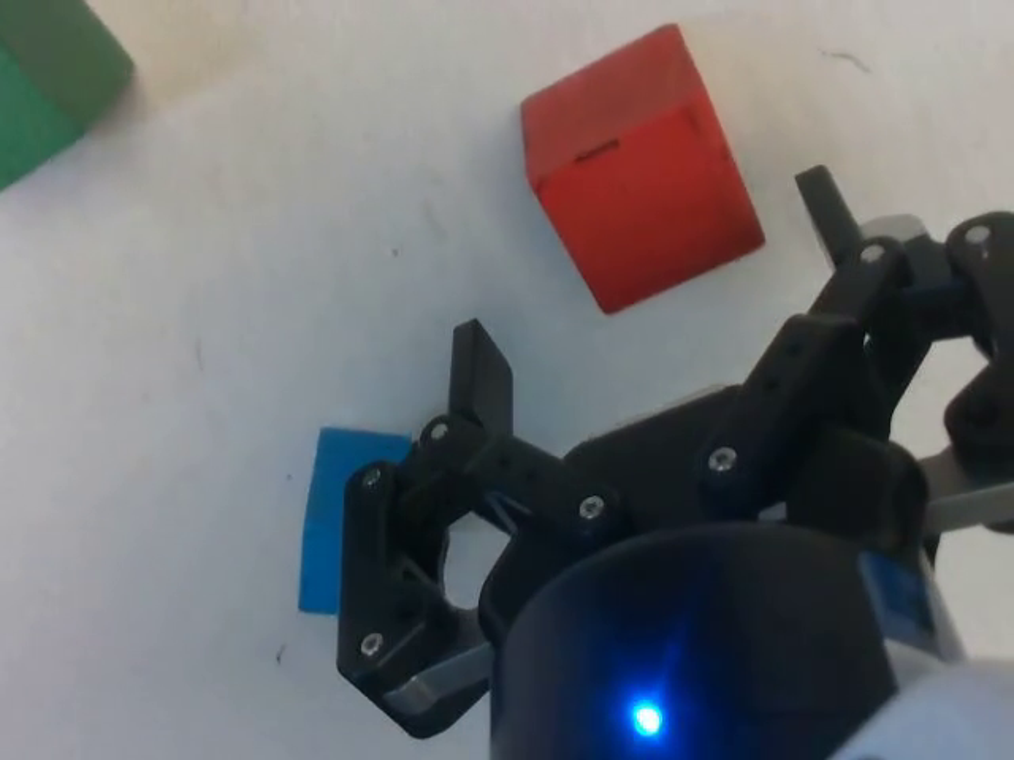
Set the gripper width for the red block at <636, 181>: how wide is it?
[a] 5 mm
[b] 22 mm
[c] 10 mm
[d] 47 mm
Answer:
[d]
I want to know how far the red block at <636, 181> is from the green block at <65, 67>.
[a] 69 mm
[b] 144 mm
[c] 48 mm
[d] 100 mm
Answer:
[b]
How far is the green block at <65, 67> from me, looking through this camera?
[a] 240 mm
[b] 501 mm
Answer:
[a]
